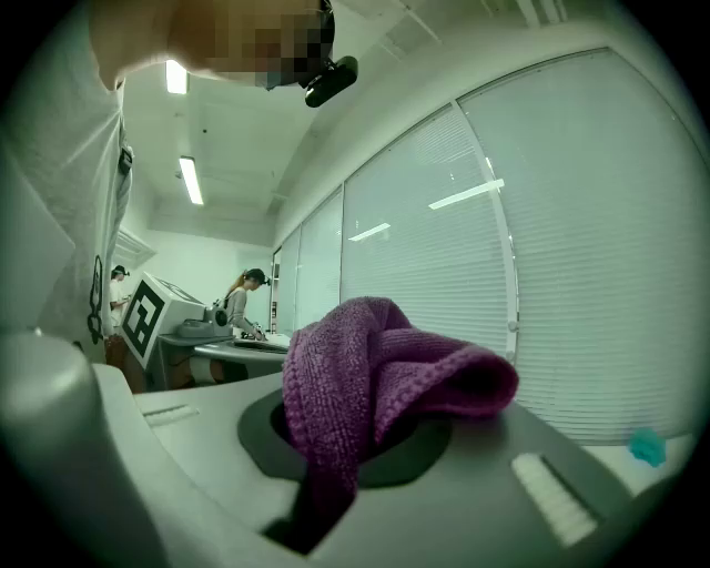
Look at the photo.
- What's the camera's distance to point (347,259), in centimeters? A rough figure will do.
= 135
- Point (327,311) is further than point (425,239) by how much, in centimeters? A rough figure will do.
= 70
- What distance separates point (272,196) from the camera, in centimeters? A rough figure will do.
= 328
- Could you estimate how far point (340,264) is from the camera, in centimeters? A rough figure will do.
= 143
